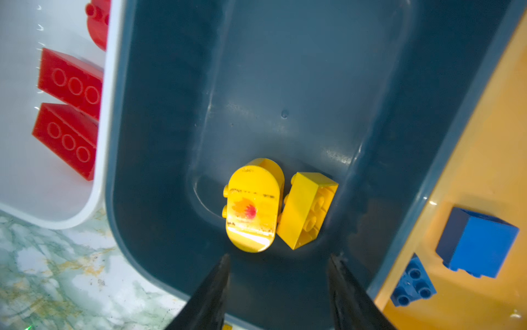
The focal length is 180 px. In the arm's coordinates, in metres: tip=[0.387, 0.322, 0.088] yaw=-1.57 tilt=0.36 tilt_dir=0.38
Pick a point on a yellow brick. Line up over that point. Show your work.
Yellow brick: at (308, 208)
Spot straight below the gripper: (282, 227)
Offset right in the image ≈ 0.018 m
Offset up in the image ≈ 0.017 m
Image right, in the arm's axes = (cos(yaw), sin(yaw)) = (cos(-1.57), sin(-1.57)) = (0.001, -1.000)
Image up, in the arm's axes = (-sin(yaw), cos(yaw)) = (1.000, 0.001)
Move = offset right * image right + offset up * image up = 0.018 * (0.001, -1.000) + 0.017 * (1.000, 0.001) = (0.017, -0.018) m
Goal = tip + move = (0.387, 0.322) + (0.017, -0.018) = (0.404, 0.304) m
Length of the move = sqrt(0.017^2 + (-0.018)^2) = 0.025 m
Lined up before the move (within 0.02 m)? 0.025 >= 0.02, so no
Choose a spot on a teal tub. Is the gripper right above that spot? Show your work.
Teal tub: at (285, 71)
Spot straight below the gripper: (282, 227)
Offset right in the image ≈ -0.001 m
Offset up in the image ≈ 0.108 m
Image right, in the arm's axes = (cos(yaw), sin(yaw)) = (cos(-1.57), sin(-1.57)) = (0.001, -1.000)
Image up, in the arm's axes = (-sin(yaw), cos(yaw)) = (1.000, 0.001)
Move = offset right * image right + offset up * image up = -0.001 * (0.001, -1.000) + 0.108 * (1.000, 0.001) = (0.108, 0.001) m
Goal = tip + move = (0.387, 0.322) + (0.108, 0.001) = (0.495, 0.323) m
Length of the move = sqrt(0.108^2 + 0.001^2) = 0.108 m
Lined up (within 0.02 m)? 0.108 >= 0.02, so no
